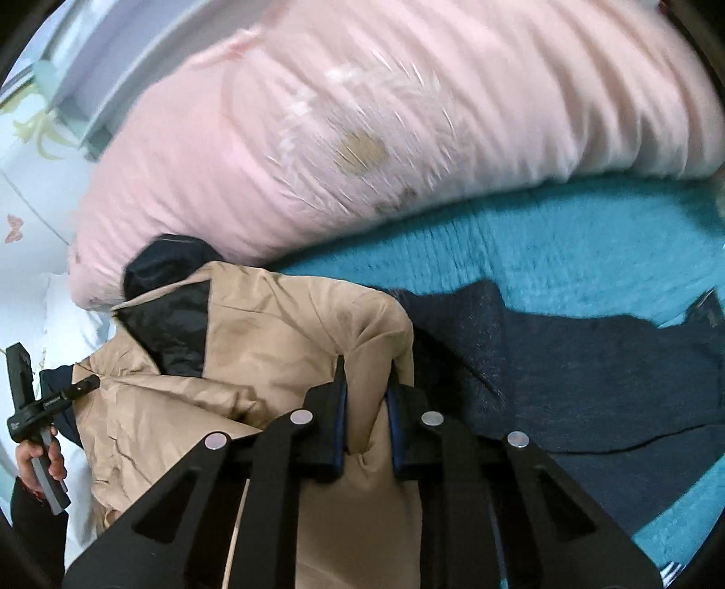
**For this image, determine the depth of the teal bedspread located at (567, 254). (Unit: mm) Return JSON.**
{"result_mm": 185}

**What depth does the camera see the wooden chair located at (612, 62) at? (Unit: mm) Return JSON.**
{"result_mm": null}

**Quick one: depth of the dark navy garment located at (567, 376)? (Unit: mm) Return JSON.**
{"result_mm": 139}

